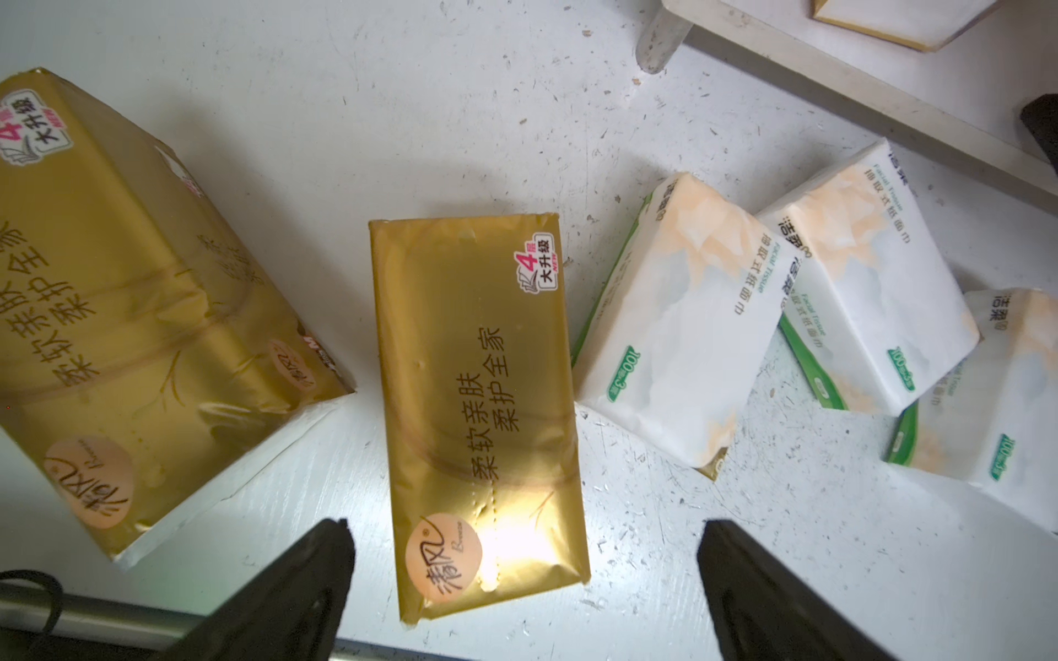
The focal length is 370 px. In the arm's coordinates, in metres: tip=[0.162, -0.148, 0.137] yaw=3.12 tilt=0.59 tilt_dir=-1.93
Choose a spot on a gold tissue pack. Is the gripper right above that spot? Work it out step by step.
Gold tissue pack: at (490, 540)
Spot straight below the gripper: (497, 474)
Error right in the picture ≈ -0.002 m
Error up in the picture ≈ -0.024 m
Picture right, in the arm's axes = (cos(yaw), sin(yaw)) = (cos(3.12), sin(3.12)) = (-1.000, 0.022)
Picture up, in the arm's axes = (-sin(yaw), cos(yaw)) = (-0.022, -1.000)
Move = error right * picture right + error up * picture up = -0.002 * (-1.000, 0.022) + (-0.024) * (-0.022, -1.000) = (0.003, 0.024) m
New position = tip + move = (0.162, -0.148) + (0.003, 0.024) = (0.165, -0.124) m
Length of the move = sqrt(0.003^2 + 0.024^2) = 0.024 m
Lined up (within 0.02 m)? 0.024 >= 0.02, so no
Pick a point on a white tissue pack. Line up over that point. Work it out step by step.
White tissue pack: at (674, 340)
Spot straight below the gripper: (497, 474)
Error right in the picture ≈ 0.093 m
Error up in the picture ≈ 0.053 m
Picture right, in the arm's axes = (cos(yaw), sin(yaw)) = (cos(3.12), sin(3.12)) = (-1.000, 0.022)
Picture up, in the arm's axes = (-sin(yaw), cos(yaw)) = (-0.022, -1.000)
Move = error right * picture right + error up * picture up = 0.093 * (-1.000, 0.022) + 0.053 * (-0.022, -1.000) = (-0.094, -0.051) m
New position = tip + move = (0.162, -0.148) + (-0.094, -0.051) = (0.068, -0.199) m
Length of the move = sqrt((-0.094)^2 + (-0.051)^2) = 0.107 m
Lined up before moving (within 0.02 m)? 0.107 >= 0.02, so no
